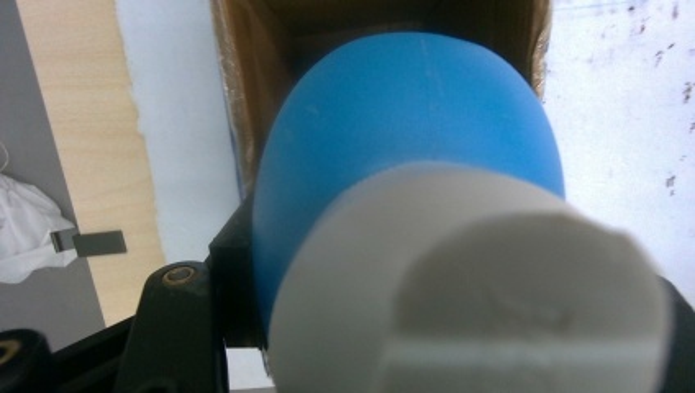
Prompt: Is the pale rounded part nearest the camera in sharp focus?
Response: No, it is blurred

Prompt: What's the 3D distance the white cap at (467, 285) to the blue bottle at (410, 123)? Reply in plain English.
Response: Roughly 37 millimetres.

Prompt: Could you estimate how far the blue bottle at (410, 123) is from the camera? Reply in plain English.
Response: Somewhere near 78 millimetres.

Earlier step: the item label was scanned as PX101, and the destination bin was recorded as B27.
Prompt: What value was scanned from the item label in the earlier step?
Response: PX101

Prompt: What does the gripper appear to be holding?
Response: A blue bottle with a white top

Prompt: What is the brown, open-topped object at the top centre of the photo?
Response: A cardboard box

